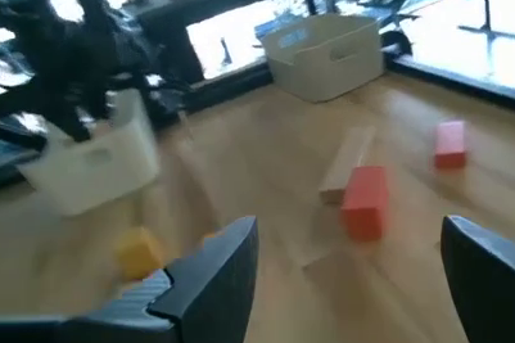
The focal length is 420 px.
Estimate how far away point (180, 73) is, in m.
1.079
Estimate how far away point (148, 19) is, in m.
1.006
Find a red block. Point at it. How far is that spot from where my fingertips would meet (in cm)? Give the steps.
Where the fingertips would meet: at (355, 232), depth ≈ 10.9 cm
Red block: at (365, 204), depth ≈ 32.4 cm
Forward = object depth − fingertip depth = 32.4 − 10.9 = 21.5 cm
Right of the fingertips ≈ 2.8 cm
Down from the fingertips ≈ 1.5 cm
Straight-line distance = √(forward² + right² + down²) = √(21.5² + 2.8² + 1.5²) = 21.7 cm
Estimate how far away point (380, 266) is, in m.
0.306
